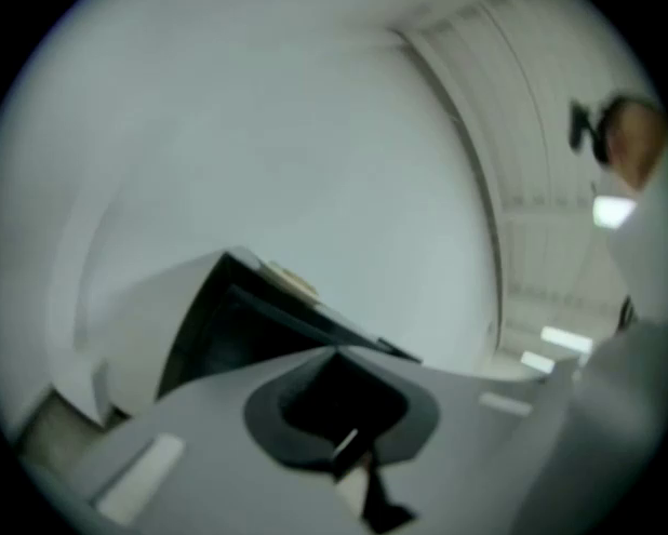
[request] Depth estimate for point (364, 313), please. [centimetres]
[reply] roughly 67.9cm
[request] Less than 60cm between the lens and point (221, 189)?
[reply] yep
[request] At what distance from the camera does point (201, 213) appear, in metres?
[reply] roughly 0.364m
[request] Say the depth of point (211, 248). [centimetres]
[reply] roughly 39.2cm
